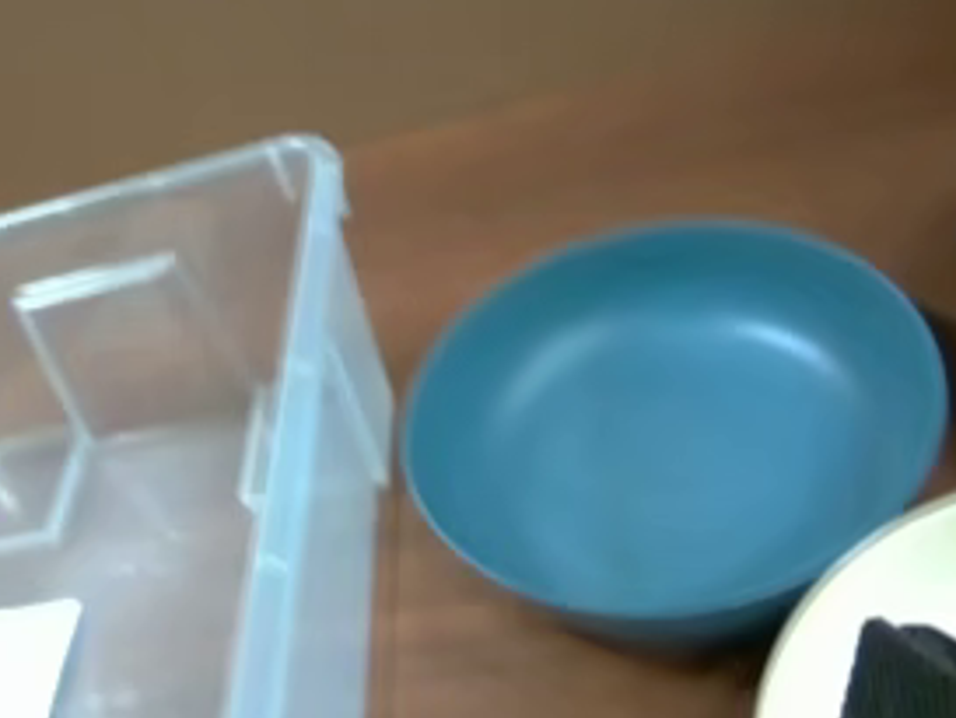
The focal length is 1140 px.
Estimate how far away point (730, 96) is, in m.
0.657
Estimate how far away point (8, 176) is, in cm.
79.8
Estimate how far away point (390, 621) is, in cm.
45.9
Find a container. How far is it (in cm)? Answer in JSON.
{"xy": [57, 415], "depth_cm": 61.2}
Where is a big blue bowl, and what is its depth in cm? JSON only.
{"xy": [674, 408], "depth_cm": 48.3}
